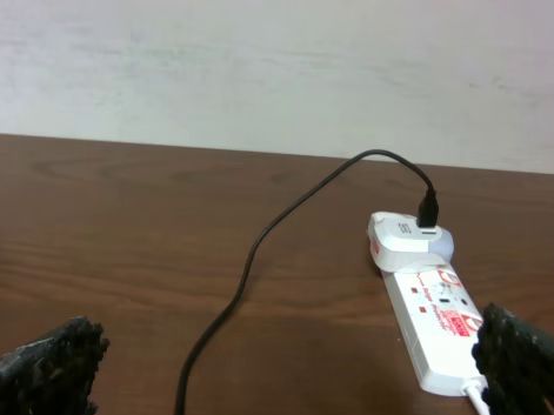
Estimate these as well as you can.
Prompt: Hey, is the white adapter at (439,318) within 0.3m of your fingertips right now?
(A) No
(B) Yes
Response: (B) Yes

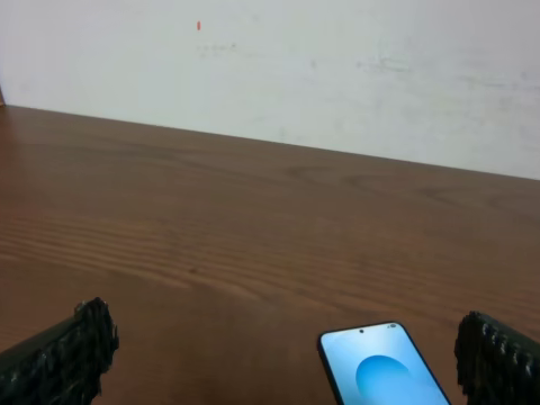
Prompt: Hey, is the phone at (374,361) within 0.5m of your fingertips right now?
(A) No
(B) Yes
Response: (B) Yes

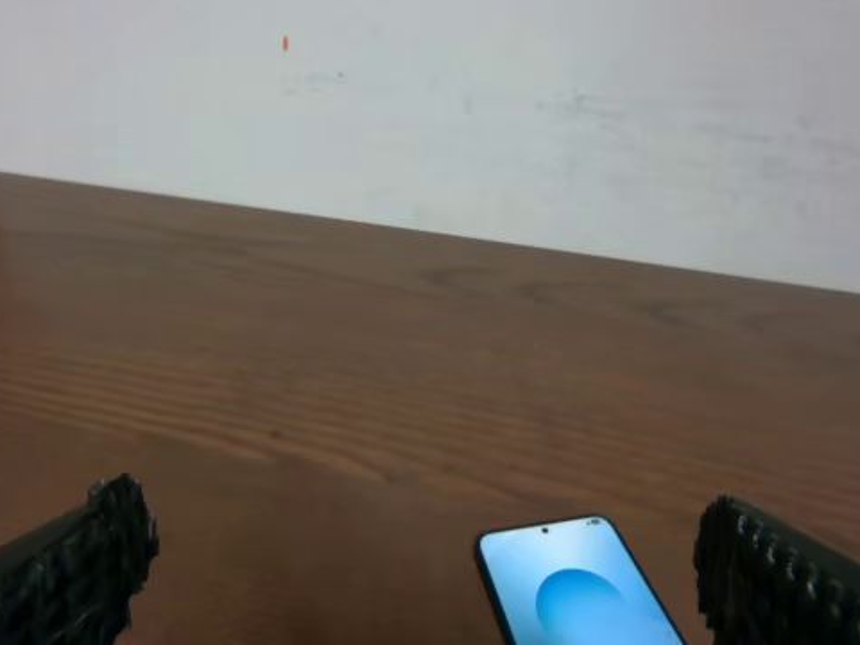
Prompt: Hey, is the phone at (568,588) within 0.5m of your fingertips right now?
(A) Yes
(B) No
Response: (A) Yes

